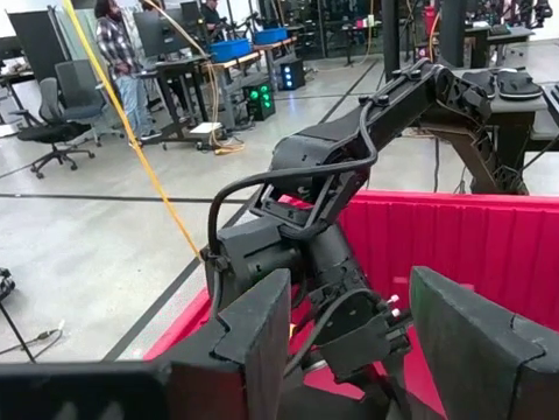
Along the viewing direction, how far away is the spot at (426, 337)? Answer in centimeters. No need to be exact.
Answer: 9
